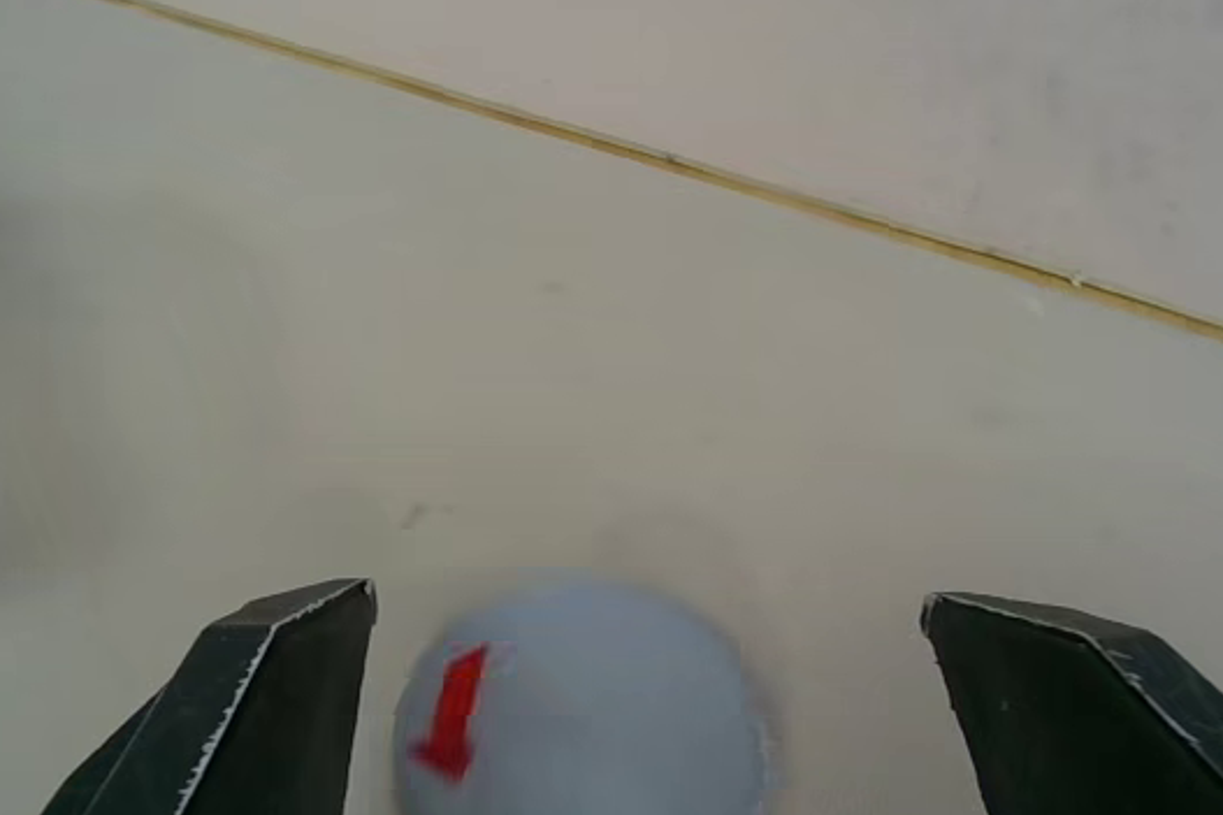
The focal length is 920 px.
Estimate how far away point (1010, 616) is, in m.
0.085
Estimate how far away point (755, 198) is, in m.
0.202
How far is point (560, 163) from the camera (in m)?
0.207
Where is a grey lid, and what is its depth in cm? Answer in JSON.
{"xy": [588, 765], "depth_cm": 12.5}
